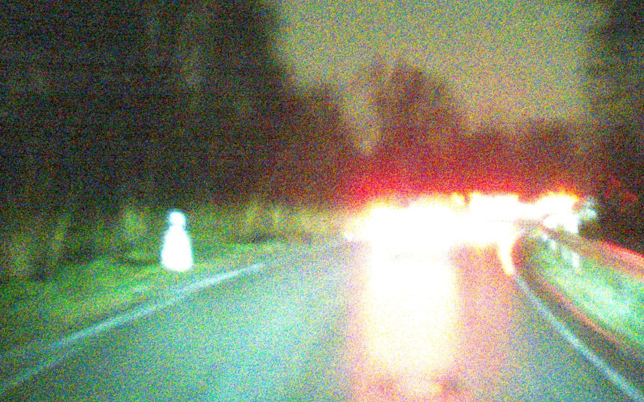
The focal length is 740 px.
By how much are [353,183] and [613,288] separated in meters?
31.2

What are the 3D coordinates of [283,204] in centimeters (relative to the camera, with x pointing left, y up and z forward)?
(178, -16, 3467)

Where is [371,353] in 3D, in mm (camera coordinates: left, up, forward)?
(-463, -1362, 6940)

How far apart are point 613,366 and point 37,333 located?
5.77 m

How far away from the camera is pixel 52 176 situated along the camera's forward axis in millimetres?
15175

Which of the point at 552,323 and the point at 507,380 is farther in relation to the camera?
the point at 552,323

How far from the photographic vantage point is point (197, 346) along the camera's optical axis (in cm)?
732

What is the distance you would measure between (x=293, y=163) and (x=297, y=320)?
1020 inches

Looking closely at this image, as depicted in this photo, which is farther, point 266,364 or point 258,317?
point 258,317

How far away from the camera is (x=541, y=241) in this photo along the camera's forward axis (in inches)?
801

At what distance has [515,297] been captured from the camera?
1085 cm

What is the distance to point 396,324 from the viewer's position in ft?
28.2

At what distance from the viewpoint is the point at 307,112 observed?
34.9 m

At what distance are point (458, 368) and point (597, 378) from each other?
1.18 metres

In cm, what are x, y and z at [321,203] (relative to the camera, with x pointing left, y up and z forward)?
(2, -14, 3991)

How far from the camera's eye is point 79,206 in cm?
1672

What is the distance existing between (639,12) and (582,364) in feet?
27.9

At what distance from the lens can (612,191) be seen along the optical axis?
26480mm

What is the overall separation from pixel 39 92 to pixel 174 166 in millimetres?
13079

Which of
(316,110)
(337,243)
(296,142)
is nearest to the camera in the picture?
(337,243)

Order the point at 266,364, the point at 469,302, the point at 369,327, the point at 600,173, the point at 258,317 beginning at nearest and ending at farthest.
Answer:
the point at 266,364 → the point at 369,327 → the point at 258,317 → the point at 469,302 → the point at 600,173

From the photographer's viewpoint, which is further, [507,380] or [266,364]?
[266,364]

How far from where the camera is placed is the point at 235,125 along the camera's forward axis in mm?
27520
